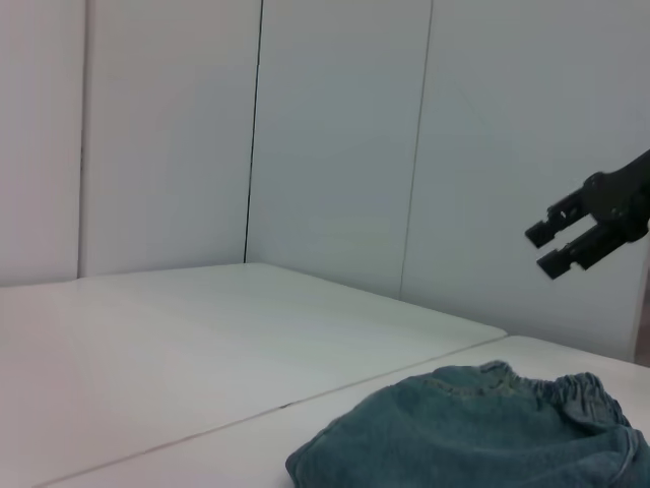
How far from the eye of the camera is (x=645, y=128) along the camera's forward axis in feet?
2.841

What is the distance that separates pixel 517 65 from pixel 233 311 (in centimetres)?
58.0

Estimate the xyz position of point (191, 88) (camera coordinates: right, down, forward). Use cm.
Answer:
(-23.4, -29.5, 115.4)

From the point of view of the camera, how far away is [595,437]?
0.476 metres

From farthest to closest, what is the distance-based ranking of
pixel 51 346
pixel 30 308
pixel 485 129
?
pixel 485 129 → pixel 30 308 → pixel 51 346

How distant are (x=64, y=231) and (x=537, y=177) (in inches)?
29.84

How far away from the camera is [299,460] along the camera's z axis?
0.445 meters

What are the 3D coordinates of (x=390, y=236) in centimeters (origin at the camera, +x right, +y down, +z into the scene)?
(13.4, -2.1, 113.5)

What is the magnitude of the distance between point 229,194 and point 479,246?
0.528 meters

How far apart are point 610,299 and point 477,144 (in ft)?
1.030

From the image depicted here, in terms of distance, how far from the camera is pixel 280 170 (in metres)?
1.278

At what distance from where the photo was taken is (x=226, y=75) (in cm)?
121.3

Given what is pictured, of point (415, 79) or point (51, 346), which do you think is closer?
point (51, 346)

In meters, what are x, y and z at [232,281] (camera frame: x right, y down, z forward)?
(-0.159, 0.062, 1.144)

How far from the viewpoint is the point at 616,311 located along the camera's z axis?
0.901 metres

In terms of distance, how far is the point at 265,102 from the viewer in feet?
4.226

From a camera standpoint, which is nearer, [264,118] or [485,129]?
[485,129]

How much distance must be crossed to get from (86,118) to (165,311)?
13.99 inches

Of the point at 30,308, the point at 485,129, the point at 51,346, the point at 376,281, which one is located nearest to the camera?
the point at 51,346

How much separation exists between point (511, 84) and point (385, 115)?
0.232 meters

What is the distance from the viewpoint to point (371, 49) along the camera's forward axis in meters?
1.129

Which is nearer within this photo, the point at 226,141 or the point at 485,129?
the point at 485,129

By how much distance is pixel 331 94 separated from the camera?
1.189 meters
